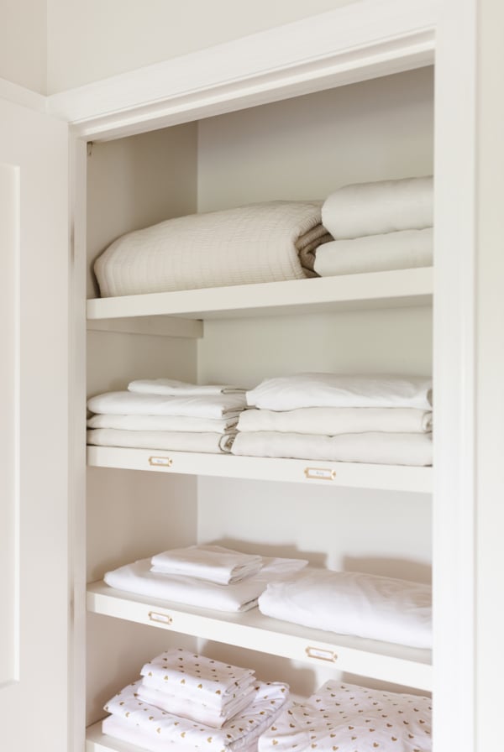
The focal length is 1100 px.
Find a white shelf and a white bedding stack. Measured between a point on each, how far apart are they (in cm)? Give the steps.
White shelf: pixel (276, 297), depth: about 212.5 cm
White bedding stack: pixel (338, 419), depth: about 211.3 cm
Offset across the image: about 26.4 cm
Depth offset = 212.5 - 211.3 = 1.2 cm
Total distance = sqrt(offset across the image^2 + depth offset^2) = sqrt(26.4^2 + 1.2^2) = 26.4 cm
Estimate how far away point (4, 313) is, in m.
2.193
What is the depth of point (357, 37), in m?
1.946
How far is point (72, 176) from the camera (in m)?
2.346
